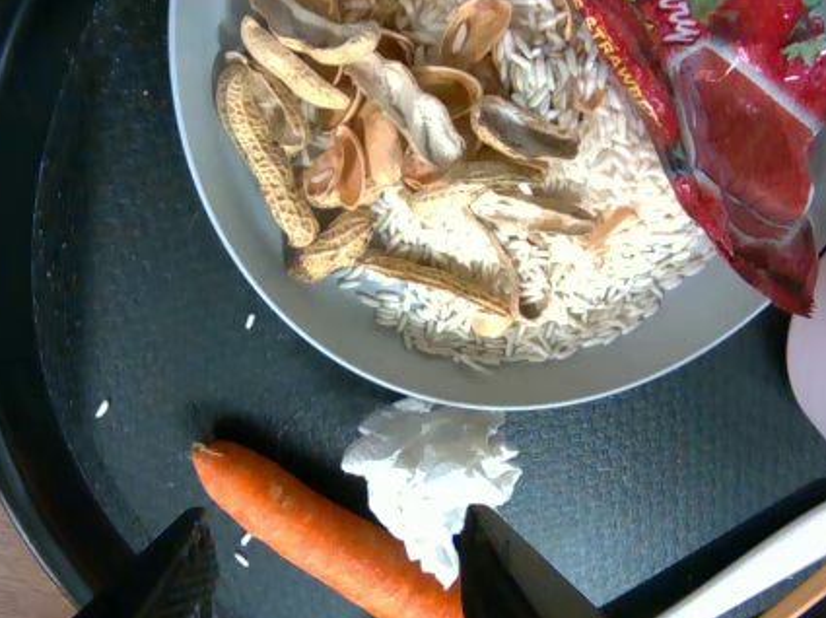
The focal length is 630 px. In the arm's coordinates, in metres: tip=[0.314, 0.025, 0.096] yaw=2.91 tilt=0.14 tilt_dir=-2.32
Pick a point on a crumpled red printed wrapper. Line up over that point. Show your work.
Crumpled red printed wrapper: at (731, 82)
Where the gripper would land: (319, 338)
Error right in the image ≈ 0.101 m
Error up in the image ≈ 0.068 m
Image right, in the arm's axes = (cos(yaw), sin(yaw)) = (cos(2.91), sin(2.91)) = (-0.973, 0.230)
Image up, in the arm's axes = (-sin(yaw), cos(yaw)) = (-0.230, -0.973)
Move = error right × image right + error up × image up = 0.101 × (-0.973, 0.230) + 0.068 × (-0.230, -0.973) = (-0.114, -0.043) m
Target = tip + move = (0.314, 0.025) + (-0.114, -0.043) = (0.200, -0.018) m
Distance to move = √((-0.114)² + (-0.043)²) = 0.122 m
Lined up before the move (within 0.02 m)? 0.122 ≥ 0.02, so no
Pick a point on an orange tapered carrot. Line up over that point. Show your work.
Orange tapered carrot: at (325, 529)
Where the gripper would land: (319, 338)
Error right in the image ≈ 0.001 m
Error up in the image ≈ -0.065 m
Image right, in the arm's axes = (cos(yaw), sin(yaw)) = (cos(2.91), sin(2.91)) = (-0.973, 0.230)
Image up, in the arm's axes = (-sin(yaw), cos(yaw)) = (-0.230, -0.973)
Move = error right × image right + error up × image up = 0.001 × (-0.973, 0.230) + (-0.065) × (-0.230, -0.973) = (0.014, 0.063) m
Target = tip + move = (0.314, 0.025) + (0.014, 0.063) = (0.328, 0.088) m
Distance to move = √(0.014² + 0.063²) = 0.065 m
Lined up before the move (within 0.02 m)? 0.065 ≥ 0.02, so no
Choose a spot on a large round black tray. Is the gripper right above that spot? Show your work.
Large round black tray: at (109, 354)
Where the gripper would land: (319, 338)
Error right in the image ≈ -0.063 m
Error up in the image ≈ -0.012 m
Image right, in the arm's axes = (cos(yaw), sin(yaw)) = (cos(2.91), sin(2.91)) = (-0.973, 0.230)
Image up, in the arm's axes = (-sin(yaw), cos(yaw)) = (-0.230, -0.973)
Move = error right × image right + error up × image up = -0.063 × (-0.973, 0.230) + (-0.012) × (-0.230, -0.973) = (0.064, -0.003) m
Target = tip + move = (0.314, 0.025) + (0.064, -0.003) = (0.378, 0.022) m
Distance to move = √(0.064² + (-0.003)²) = 0.064 m
Lined up (within 0.02 m)? 0.064 ≥ 0.02, so no
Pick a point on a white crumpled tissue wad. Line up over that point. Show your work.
White crumpled tissue wad: at (438, 473)
Where the gripper would land: (319, 338)
Error right in the image ≈ 0.032 m
Error up in the image ≈ -0.037 m
Image right, in the arm's axes = (cos(yaw), sin(yaw)) = (cos(2.91), sin(2.91)) = (-0.973, 0.230)
Image up, in the arm's axes = (-sin(yaw), cos(yaw)) = (-0.230, -0.973)
Move = error right × image right + error up × image up = 0.032 × (-0.973, 0.230) + (-0.037) × (-0.230, -0.973) = (-0.023, 0.043) m
Target = tip + move = (0.314, 0.025) + (-0.023, 0.043) = (0.291, 0.068) m
Distance to move = √((-0.023)² + 0.043²) = 0.049 m
Lined up before the move (within 0.02 m)? 0.049 ≥ 0.02, so no
